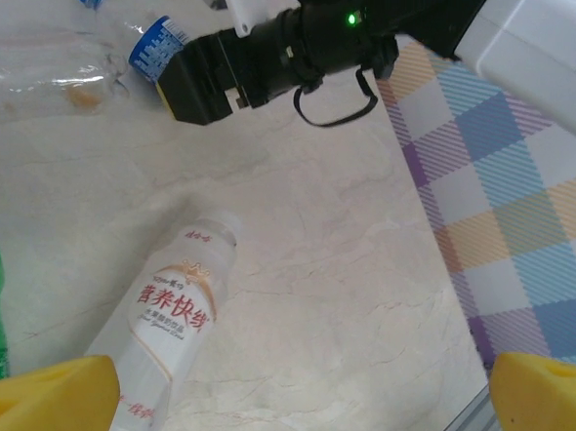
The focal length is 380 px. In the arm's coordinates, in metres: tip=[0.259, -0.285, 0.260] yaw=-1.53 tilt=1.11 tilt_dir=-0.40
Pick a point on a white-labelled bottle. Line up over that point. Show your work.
White-labelled bottle: pixel (174, 318)
Spot straight below the gripper: (66, 412)
Offset right in the image ~ 0.036 m
Offset up in the image ~ 0.056 m
Image right, in the arm's axes = (cos(yaw), sin(yaw)) = (cos(-1.53), sin(-1.53)) = (0.041, -0.999)
Image up, in the arm's axes = (-sin(yaw), cos(yaw)) = (0.999, 0.041)
Move = offset right * image right + offset up * image up = 0.036 * (0.041, -0.999) + 0.056 * (0.999, 0.041) = (0.057, -0.034) m
New position = tip + move = (0.259, -0.285) + (0.057, -0.034) = (0.316, -0.319) m
Distance to move = sqrt(0.057**2 + (-0.034)**2) = 0.066 m
Lined up already (within 0.02 m)? 0.066 >= 0.02, so no
